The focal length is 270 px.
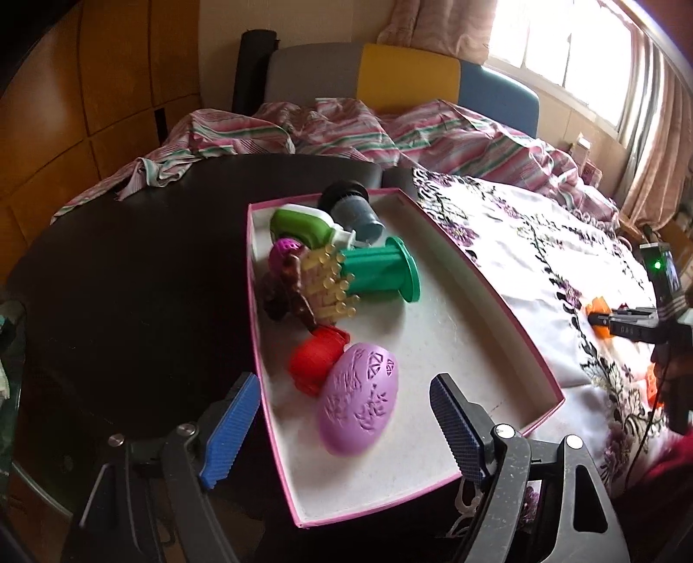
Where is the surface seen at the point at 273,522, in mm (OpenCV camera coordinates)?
(-42, 130, 114)

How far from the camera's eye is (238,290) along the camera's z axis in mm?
235

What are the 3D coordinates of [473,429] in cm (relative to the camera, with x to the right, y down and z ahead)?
(4.2, 4.1, 7.2)

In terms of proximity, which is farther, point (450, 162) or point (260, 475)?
point (450, 162)

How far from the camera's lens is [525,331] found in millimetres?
170

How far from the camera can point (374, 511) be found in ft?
0.325

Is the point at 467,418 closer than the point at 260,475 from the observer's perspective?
Yes

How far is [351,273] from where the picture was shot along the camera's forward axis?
20.4 centimetres

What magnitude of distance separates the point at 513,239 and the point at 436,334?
25.6 cm

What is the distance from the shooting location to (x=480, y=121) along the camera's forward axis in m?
0.623

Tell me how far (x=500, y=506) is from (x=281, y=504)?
0.437 feet

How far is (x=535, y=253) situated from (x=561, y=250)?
0.329 feet

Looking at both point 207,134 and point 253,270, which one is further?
point 207,134

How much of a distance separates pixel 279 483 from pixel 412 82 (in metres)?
1.124

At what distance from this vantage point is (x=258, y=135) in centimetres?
55.0

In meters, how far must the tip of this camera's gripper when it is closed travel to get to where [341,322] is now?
0.080

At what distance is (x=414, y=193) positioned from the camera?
383mm

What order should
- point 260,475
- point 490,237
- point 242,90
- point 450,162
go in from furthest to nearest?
point 242,90 > point 450,162 > point 490,237 > point 260,475

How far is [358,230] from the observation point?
0.239 m

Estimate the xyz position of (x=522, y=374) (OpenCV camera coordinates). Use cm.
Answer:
(14.2, 5.7, 17.3)

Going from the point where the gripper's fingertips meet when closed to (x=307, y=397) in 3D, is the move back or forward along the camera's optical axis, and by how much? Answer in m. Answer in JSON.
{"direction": "forward", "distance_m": 0.036}

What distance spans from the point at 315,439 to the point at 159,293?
0.698 feet

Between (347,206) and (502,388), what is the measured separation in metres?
0.214

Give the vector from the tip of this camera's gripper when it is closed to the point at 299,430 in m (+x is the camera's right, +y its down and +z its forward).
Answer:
(-0.028, 0.044, 0.020)

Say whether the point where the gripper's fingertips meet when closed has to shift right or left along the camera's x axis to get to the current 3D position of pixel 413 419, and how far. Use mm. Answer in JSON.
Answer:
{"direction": "right", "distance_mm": 46}

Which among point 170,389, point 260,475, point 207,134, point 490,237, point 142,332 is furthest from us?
point 207,134

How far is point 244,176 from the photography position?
418 millimetres
